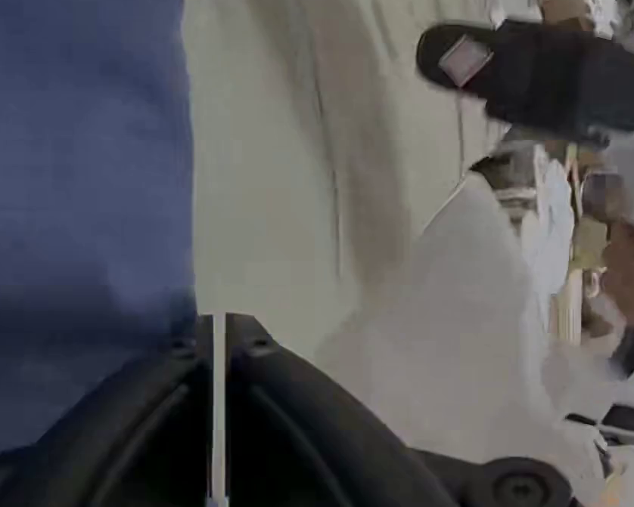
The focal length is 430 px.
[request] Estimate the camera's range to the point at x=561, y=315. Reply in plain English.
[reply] About 0.999 meters.
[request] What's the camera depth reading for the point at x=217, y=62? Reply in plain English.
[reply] 0.147 meters from the camera.
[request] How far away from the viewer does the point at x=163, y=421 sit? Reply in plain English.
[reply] The camera is 0.076 meters from the point at x=163, y=421.
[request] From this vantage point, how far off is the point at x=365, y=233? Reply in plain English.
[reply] I'd say 0.228 meters.
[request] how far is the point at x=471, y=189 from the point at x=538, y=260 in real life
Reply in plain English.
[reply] Somewhere around 0.478 meters.
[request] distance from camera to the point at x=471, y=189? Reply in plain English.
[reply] 0.373 meters or so.
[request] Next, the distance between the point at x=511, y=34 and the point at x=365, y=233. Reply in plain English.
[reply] Around 0.125 meters.
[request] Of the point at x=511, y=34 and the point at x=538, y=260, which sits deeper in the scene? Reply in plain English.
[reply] Farther: the point at x=538, y=260
